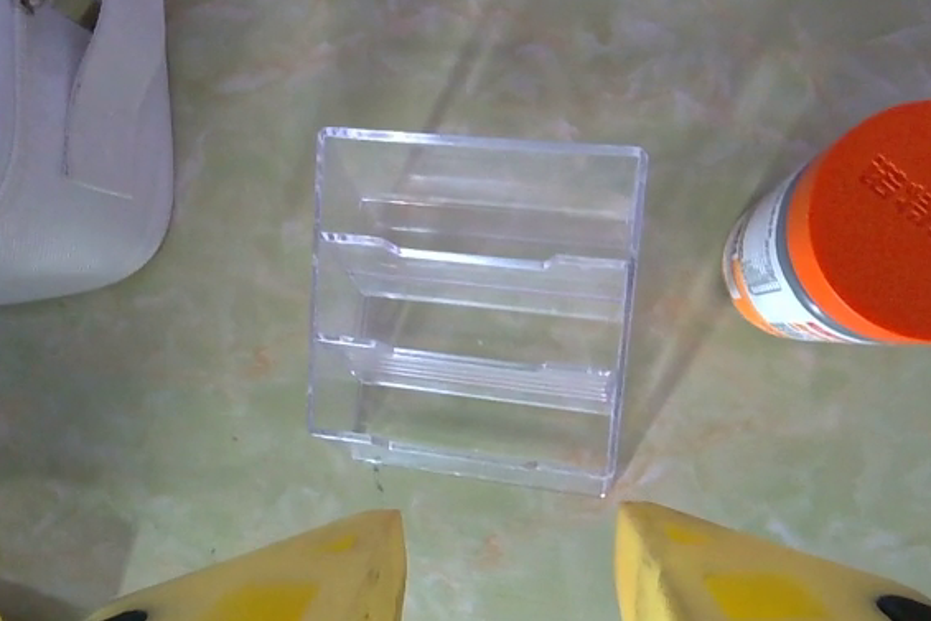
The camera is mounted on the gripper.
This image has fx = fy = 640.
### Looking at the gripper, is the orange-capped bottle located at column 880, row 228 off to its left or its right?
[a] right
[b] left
a

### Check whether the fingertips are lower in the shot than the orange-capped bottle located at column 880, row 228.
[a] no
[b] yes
b

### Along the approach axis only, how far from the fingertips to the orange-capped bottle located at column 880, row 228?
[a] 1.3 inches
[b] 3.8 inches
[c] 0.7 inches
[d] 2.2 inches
d

